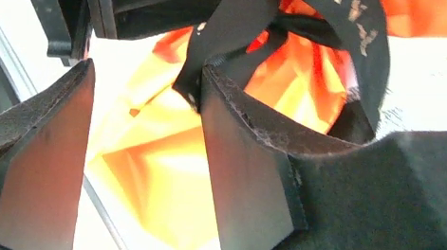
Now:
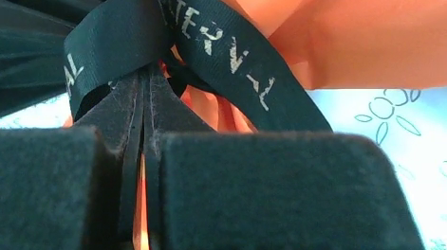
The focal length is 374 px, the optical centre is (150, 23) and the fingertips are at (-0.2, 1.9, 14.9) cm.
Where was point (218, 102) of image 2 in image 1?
[313, 47]
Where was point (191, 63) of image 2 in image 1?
[318, 9]
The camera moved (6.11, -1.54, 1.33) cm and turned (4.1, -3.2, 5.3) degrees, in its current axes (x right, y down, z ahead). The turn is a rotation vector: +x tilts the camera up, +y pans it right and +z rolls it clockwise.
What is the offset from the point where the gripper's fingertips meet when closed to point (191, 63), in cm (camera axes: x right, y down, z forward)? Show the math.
In image 1: (318, 9)
Lens distortion: small
With the camera's turn undone = (318, 9) rotated by (-4.1, 3.2, -5.3) degrees = (343, 19)
Parallax in x = 343 - 191 = 152 px
Pixels from centre = 343 - 150 = 193 px
Depth = (focal length * move right - pixels from centre * move ahead) / parallax = (374 * 6.11 - 193 * 1.33) / 152 = (2285.14 - 256.69) / 152 = 2028.45 / 152 = 13.3 cm
Right of the camera = (x - centre x) * depth / focal length = (191 - 150) * 13.3 / 374 = 1.5 cm
Down from the camera = (y - centre y) * depth / focal length = (63 - 23) * 13.3 / 374 = 1.4 cm
From the fingertips = (right, down, depth) - fingertips = (1.5, 1.4, 13.3) - (-0.2, 1.9, 14.9) = (1.7, -0.5, -1.6) cm
Between the fingers? maybe
